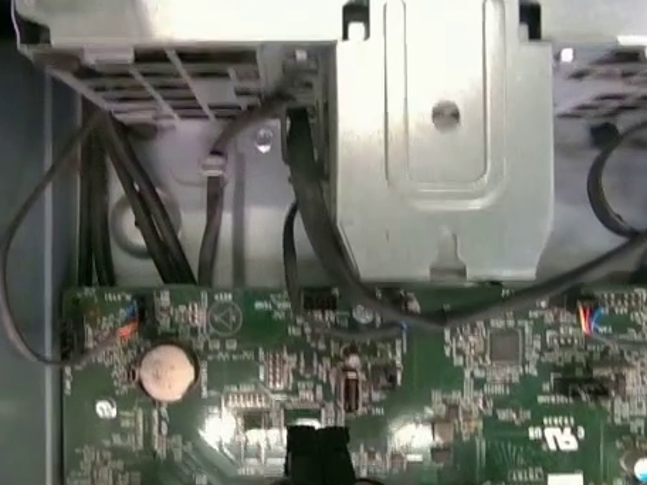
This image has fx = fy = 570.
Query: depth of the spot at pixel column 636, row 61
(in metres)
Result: 0.147 m
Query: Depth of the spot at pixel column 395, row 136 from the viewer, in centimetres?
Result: 12.5 cm
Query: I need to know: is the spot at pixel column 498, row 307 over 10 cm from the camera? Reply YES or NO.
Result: YES
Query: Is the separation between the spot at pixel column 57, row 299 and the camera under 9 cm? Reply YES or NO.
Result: NO
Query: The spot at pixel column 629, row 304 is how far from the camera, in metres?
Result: 0.214 m
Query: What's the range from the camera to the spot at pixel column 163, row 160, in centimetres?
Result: 22.0 cm
